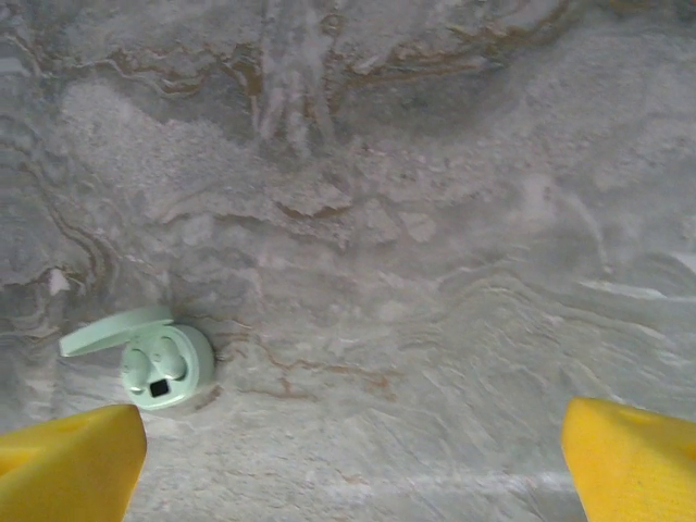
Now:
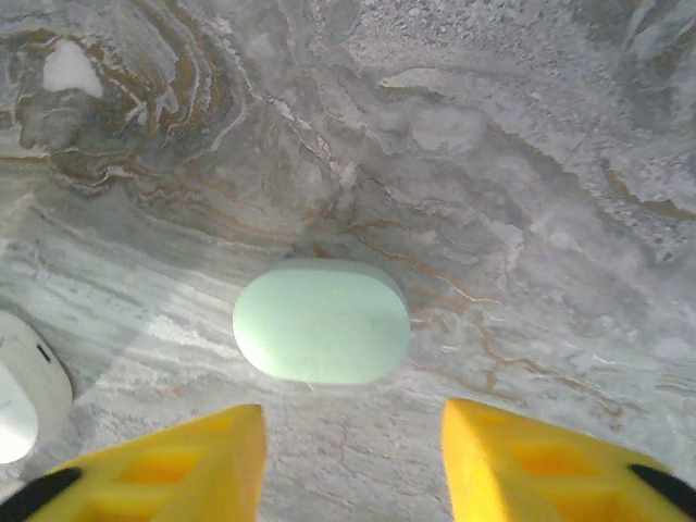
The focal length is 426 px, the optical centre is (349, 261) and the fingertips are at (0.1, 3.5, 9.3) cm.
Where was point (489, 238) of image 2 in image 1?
[241, 282]
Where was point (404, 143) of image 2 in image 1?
[182, 247]
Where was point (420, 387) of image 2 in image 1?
[248, 407]
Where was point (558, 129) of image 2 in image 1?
[247, 199]
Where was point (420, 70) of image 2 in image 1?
[176, 205]
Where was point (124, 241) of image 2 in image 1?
[91, 363]
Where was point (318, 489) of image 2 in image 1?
[222, 517]
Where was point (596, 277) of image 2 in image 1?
[311, 279]
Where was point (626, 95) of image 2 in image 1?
[270, 160]
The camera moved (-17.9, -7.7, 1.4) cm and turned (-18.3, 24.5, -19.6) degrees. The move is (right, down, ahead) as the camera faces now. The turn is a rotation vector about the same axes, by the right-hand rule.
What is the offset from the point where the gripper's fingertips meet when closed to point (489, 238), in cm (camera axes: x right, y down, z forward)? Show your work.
Same point in image 1: (241, 282)
Lens distortion: small
With the camera's turn undone = (241, 282) rotated by (18.3, -24.5, 19.6) degrees = (22, 42)
Shift in x = 22 - 489 = -467 px
Pixels from centre = 22 - 349 = -327 px
Depth = (focal length × move right - pixels from centre × move ahead) / shift = (426 × (-17.9) - (-327) × 1.4) / (-467) = (-7625.4 - (-457.8)) / (-467) = -7167.6 / (-467) = 15.3 cm
Right of the camera = (x - centre x) × depth / focal length = (489 - 349) × 15.3 / 426 = 5.0 cm
Down from the camera = (y - centre y) × depth / focal length = (238 - 261) × 15.3 / 426 = -0.8 cm
From the fingertips = (right, down, depth) - fingertips = (5.0, -0.8, 15.3) - (0.1, 3.5, 9.3) = (4.9, -4.3, 6.0) cm
Between the fingers? no
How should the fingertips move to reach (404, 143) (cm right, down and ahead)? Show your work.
Same point in image 1: (182, 247)
Lens distortion: small
With the camera's turn undone = (182, 247) rotated by (18.3, -24.5, 19.6) degrees = (-72, -52)
Shift in x = -72 - 404 = -476 px
Pixels from centre = -72 - 349 = -421 px
Depth = (focal length × move right - pixels from centre × move ahead) / shift = (426 × (-17.9) - (-421) × 1.4) / (-476) = (-7625.4 - (-589.4)) / (-476) = -7036 / (-476) = 14.8 cm
Right of the camera = (x - centre x) × depth / focal length = (404 - 349) × 14.8 / 426 = 1.9 cm
Down from the camera = (y - centre y) × depth / focal length = (143 - 261) × 14.8 / 426 = -4.1 cm
From the fingertips = (right, down, depth) - fingertips = (1.9, -4.1, 14.8) - (0.1, 3.5, 9.3) = (1.8, -7.6, 5.5) cm
Between the fingers? no
